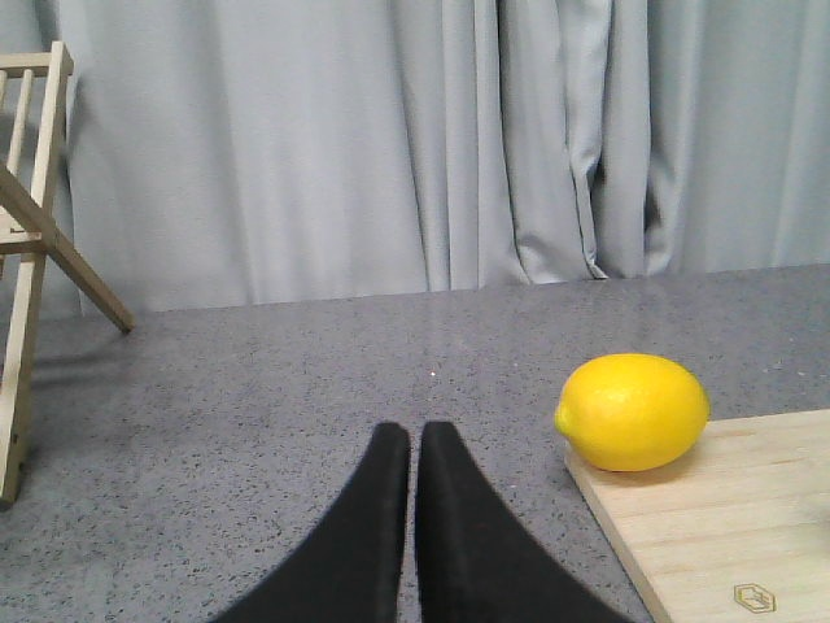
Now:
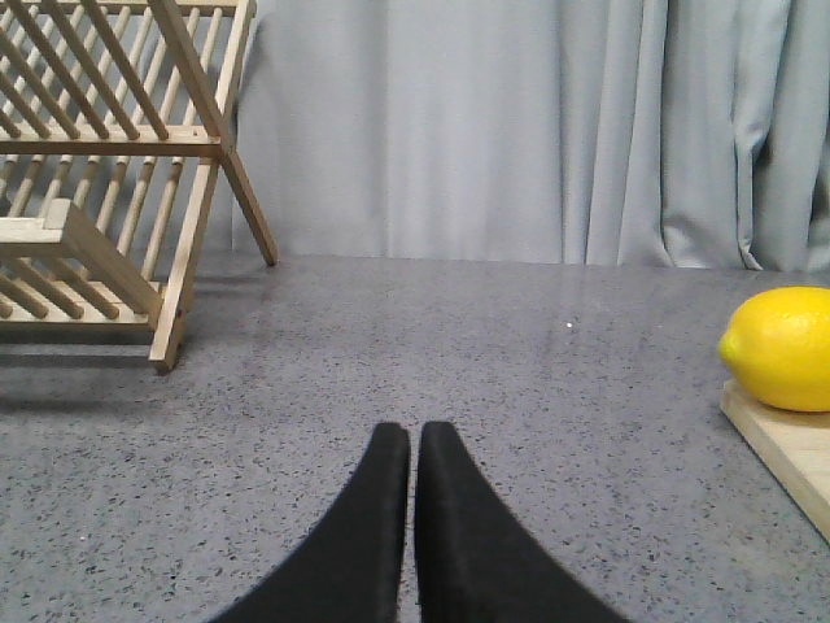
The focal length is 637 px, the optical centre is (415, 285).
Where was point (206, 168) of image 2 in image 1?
[30, 265]
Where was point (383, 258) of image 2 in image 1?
[248, 307]
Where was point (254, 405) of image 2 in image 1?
[107, 538]
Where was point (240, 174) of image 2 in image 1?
[72, 259]
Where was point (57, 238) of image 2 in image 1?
out of view
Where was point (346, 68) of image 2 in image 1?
[183, 118]
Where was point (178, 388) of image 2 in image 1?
[22, 527]
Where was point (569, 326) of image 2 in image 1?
[433, 376]
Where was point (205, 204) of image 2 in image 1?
[32, 305]
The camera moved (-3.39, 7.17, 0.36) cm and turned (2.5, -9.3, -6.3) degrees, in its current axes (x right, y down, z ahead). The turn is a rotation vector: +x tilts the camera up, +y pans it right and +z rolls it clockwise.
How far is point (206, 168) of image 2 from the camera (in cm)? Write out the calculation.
In image 1: (30, 265)
Lens distortion: small
Corrected for the turn = (30, 265) rotated by (-2.5, 9.3, 6.3) degrees = (162, 260)
Disparity in y = 260 - 168 = 92 px
Pixels from centre = 260 - 285 = -25 px
Depth = (focal length × move down - pixels from centre × move ahead) / disparity = (637 × 7.17 - (-25) × 0.36) / 92 = (4567.29 - (-9)) / 92 = 4576.29 / 92 = 49.7 cm
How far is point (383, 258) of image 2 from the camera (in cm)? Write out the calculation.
In image 1: (248, 307)
Lens distortion: small
Corrected for the turn = (248, 307) rotated by (-2.5, 9.3, 6.3) degrees = (352, 321)
Disparity in y = 321 - 258 = 63 px
Pixels from centre = 321 - 285 = 36 px
Depth = (focal length × move down - pixels from centre × move ahead) / disparity = (637 × 7.17 - 36 × 0.36) / 63 = (4567.29 - 12.96) / 63 = 4554.33 / 63 = 72.3 cm
